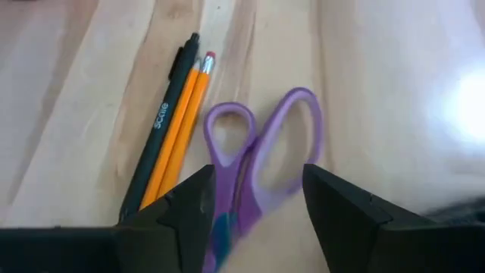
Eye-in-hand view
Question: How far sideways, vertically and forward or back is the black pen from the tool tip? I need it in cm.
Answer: 5 centimetres to the left, 5 centimetres up and 9 centimetres forward in the gripper frame.

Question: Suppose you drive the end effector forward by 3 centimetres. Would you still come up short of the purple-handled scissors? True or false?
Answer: False

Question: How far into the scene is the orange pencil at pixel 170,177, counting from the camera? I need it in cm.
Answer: The camera is 14 centimetres from the orange pencil at pixel 170,177.

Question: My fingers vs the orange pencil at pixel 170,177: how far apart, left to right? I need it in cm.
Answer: Approximately 5 centimetres to the left.

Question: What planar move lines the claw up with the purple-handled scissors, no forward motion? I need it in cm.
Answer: Go 1 centimetre to the left and 3 centimetres down.

